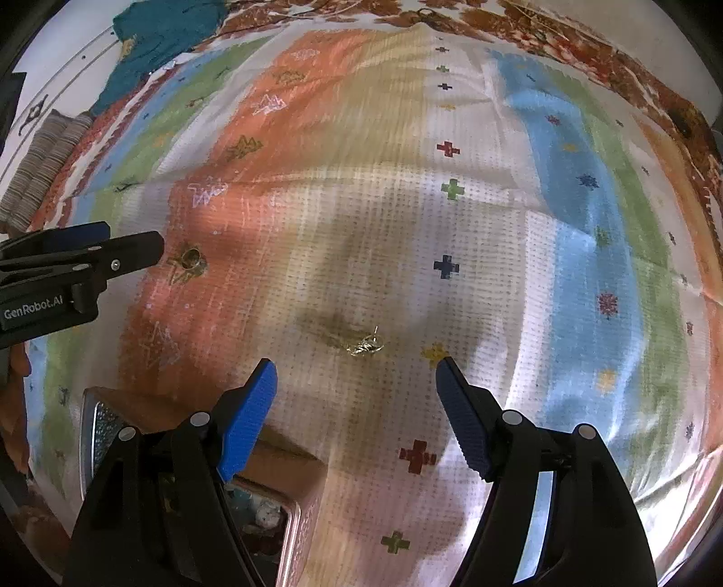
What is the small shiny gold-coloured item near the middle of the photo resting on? The striped cloth
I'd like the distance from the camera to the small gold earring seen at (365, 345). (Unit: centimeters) 16.0 cm
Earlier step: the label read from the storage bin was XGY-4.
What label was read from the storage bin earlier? XGY-4
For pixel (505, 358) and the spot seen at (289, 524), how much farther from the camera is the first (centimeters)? 7.4 cm
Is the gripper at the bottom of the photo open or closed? The gripper is open.
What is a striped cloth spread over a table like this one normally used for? Covering and protecting the table
